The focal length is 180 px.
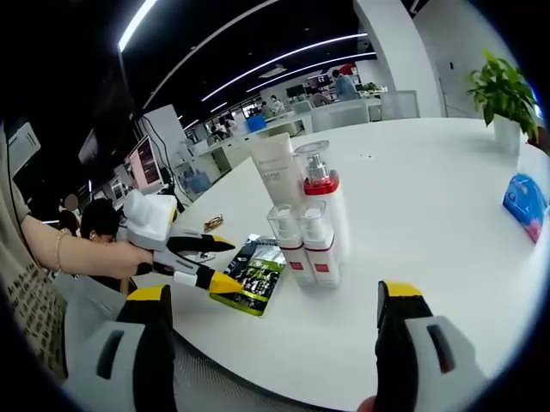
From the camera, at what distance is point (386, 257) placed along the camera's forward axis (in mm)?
210

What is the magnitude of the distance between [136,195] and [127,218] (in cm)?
3.7

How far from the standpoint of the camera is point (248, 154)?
112.39 inches

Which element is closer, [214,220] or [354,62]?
[214,220]

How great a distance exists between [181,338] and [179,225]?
0.470 metres

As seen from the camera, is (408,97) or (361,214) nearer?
(361,214)

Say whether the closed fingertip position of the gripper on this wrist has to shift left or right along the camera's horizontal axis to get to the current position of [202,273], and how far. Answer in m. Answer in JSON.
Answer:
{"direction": "left", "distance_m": 0.106}

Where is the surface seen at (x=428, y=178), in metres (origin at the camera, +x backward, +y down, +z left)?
(-0.295, -0.062, -0.351)

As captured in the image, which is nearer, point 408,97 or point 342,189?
point 342,189

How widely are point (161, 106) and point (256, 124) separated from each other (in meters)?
3.055

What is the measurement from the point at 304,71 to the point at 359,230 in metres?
5.836

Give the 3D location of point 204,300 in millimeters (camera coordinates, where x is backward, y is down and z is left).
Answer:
(-263, 164, 117)

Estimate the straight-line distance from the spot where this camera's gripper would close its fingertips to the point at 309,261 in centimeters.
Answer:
7.0

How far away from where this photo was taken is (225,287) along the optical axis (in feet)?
0.736

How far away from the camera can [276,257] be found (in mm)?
293

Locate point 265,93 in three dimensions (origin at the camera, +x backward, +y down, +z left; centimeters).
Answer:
(-503.7, -359.3, 27.3)

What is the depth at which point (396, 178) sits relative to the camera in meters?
0.344

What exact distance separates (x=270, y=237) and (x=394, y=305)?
0.298 m

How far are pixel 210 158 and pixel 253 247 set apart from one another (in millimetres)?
3723

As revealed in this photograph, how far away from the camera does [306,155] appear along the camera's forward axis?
18.1cm

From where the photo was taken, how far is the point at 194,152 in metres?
3.479

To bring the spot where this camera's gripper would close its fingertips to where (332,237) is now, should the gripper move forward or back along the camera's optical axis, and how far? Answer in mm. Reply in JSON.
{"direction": "forward", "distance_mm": 43}

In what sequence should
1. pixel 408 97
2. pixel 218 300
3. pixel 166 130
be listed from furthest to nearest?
pixel 166 130 → pixel 408 97 → pixel 218 300

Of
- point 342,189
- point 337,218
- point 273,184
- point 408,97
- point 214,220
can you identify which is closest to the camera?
point 337,218

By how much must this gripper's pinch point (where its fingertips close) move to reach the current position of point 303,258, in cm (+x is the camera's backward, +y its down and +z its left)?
(-6.4, 0.4, -2.2)

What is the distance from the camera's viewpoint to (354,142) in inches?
25.41

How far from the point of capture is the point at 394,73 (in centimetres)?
144.3
